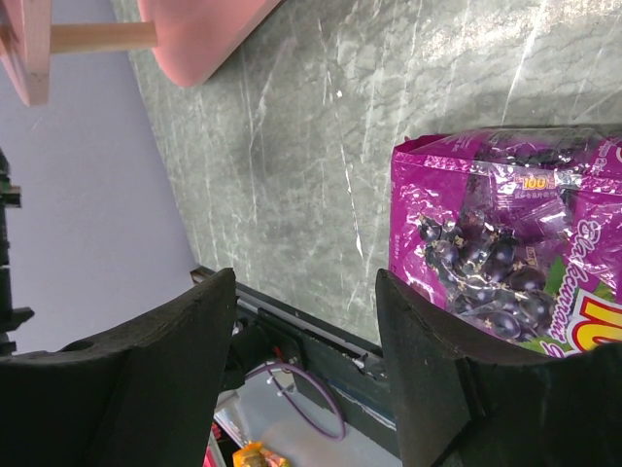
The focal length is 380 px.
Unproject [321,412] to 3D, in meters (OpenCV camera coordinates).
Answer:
(0.004, 0.266, 0.561)

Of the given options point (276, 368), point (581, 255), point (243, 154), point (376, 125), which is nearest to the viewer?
point (581, 255)

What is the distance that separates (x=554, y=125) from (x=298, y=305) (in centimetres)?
37.3

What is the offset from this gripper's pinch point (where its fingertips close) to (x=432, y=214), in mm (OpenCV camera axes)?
(68, -28, 59)

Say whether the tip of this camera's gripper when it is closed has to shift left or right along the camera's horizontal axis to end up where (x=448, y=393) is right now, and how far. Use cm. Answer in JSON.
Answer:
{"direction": "right", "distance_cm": 2.7}

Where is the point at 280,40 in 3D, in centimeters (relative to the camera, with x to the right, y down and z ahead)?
(-3.5, -17.8, 35.4)

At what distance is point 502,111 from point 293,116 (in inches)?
8.20

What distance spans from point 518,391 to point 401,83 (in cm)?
26.0

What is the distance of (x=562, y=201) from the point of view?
16.5 cm

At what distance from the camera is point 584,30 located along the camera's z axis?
184 millimetres

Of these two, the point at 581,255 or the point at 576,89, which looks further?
the point at 576,89

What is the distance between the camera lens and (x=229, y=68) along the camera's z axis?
43.5cm

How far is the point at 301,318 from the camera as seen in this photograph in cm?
51.9

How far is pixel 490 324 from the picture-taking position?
7.70 inches

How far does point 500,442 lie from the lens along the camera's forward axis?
5.3 centimetres

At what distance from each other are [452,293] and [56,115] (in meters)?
0.713

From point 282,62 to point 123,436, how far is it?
35.4cm

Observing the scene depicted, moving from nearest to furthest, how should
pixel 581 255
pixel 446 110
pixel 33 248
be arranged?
pixel 581 255 < pixel 446 110 < pixel 33 248

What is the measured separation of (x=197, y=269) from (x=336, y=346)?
43.6 centimetres

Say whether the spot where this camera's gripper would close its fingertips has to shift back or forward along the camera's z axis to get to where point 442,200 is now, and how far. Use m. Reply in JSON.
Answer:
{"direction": "forward", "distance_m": 0.053}

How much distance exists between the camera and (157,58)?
500 millimetres

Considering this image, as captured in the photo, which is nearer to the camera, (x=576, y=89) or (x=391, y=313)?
(x=391, y=313)

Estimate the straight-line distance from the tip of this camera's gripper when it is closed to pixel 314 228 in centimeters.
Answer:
27.0

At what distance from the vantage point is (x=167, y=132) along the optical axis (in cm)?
65.2

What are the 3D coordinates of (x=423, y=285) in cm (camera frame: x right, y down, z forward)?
(6.1, 3.1, 22.2)

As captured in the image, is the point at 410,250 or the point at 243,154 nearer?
the point at 410,250

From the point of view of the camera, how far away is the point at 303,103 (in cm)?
35.9
